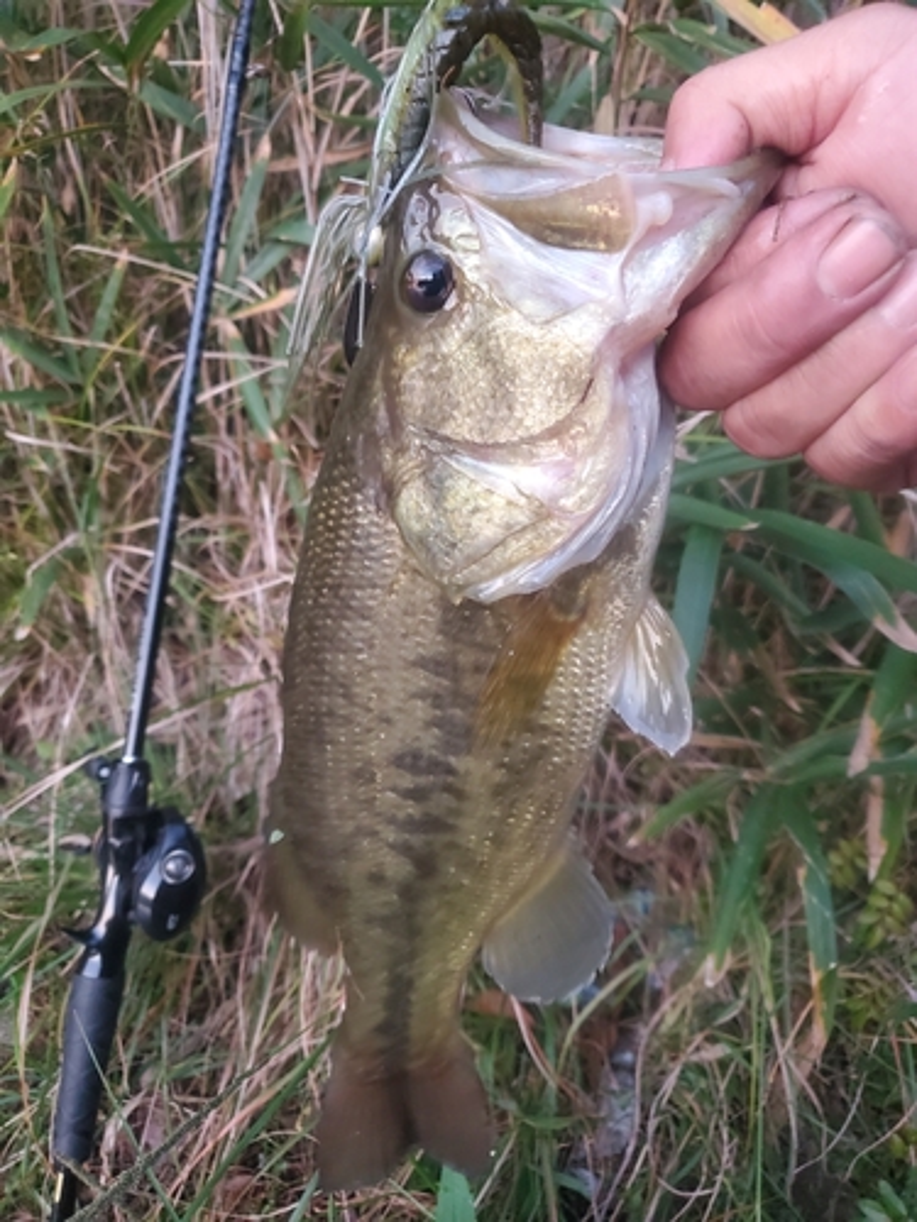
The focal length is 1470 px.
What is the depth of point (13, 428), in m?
0.914
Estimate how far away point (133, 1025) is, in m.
0.872
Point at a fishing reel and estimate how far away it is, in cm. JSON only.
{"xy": [150, 856], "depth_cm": 72.7}
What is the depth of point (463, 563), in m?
0.597
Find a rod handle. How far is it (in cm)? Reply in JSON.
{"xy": [84, 1061], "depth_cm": 71.7}
